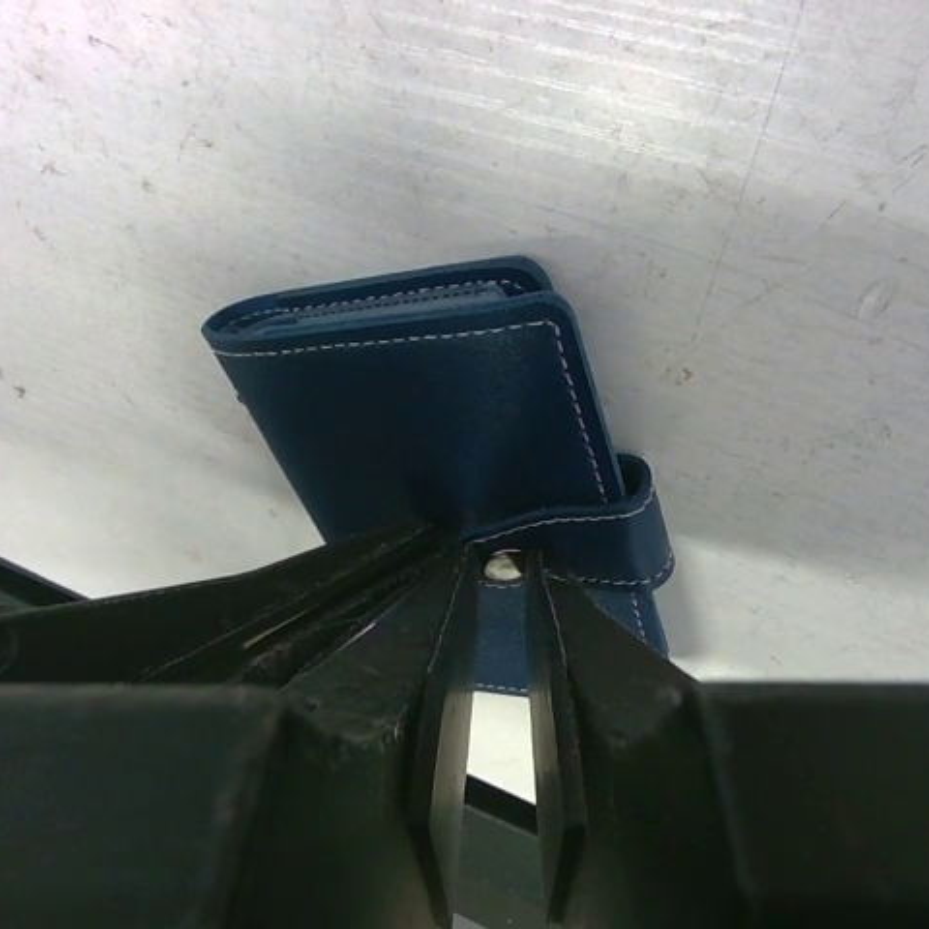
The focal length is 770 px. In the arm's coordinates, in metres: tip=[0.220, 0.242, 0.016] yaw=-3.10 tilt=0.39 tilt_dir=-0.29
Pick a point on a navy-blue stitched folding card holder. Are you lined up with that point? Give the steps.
Navy-blue stitched folding card holder: pixel (428, 395)
Going straight down, the gripper lands at: (505, 550)
Error right in the picture: about -0.015 m
Error up in the picture: about 0.035 m
Picture right, in the arm's axes = (cos(yaw), sin(yaw)) = (cos(-3.10), sin(-3.10)) = (-0.999, -0.042)
Picture up, in the arm's axes = (-sin(yaw), cos(yaw)) = (0.042, -0.999)
Move = error right * picture right + error up * picture up = -0.015 * (-0.999, -0.042) + 0.035 * (0.042, -0.999) = (0.016, -0.034) m
Target = tip + move = (0.220, 0.242) + (0.016, -0.034) = (0.236, 0.208) m
Length of the move = sqrt(0.016^2 + (-0.034)^2) = 0.038 m
Lined up (within 0.02 m)? 0.038 >= 0.02, so no
